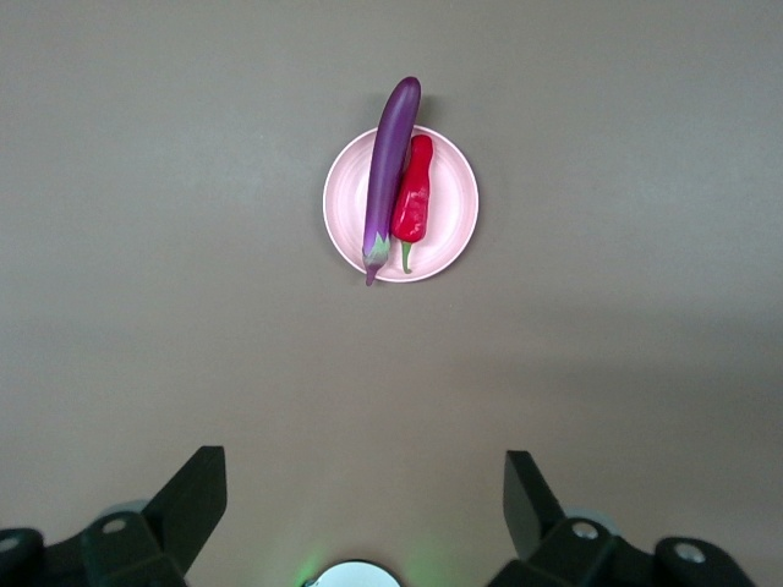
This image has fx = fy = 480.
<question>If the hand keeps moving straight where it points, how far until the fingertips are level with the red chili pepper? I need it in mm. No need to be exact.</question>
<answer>423</answer>
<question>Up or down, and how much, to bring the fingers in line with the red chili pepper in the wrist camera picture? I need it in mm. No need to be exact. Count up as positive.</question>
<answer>120</answer>
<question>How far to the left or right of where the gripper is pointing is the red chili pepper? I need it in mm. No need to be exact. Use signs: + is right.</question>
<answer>26</answer>
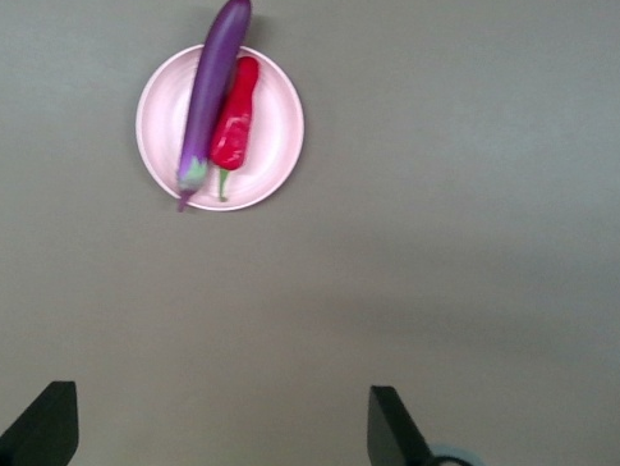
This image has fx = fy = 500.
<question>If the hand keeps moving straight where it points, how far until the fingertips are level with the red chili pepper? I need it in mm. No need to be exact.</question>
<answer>414</answer>
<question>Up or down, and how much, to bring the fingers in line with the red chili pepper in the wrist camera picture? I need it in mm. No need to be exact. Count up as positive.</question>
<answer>119</answer>
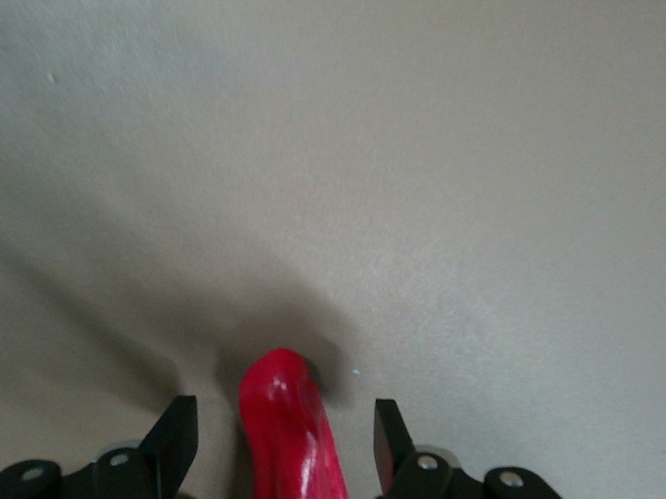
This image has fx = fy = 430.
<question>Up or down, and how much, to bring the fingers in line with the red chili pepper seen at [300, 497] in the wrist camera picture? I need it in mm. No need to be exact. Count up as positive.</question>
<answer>-9</answer>
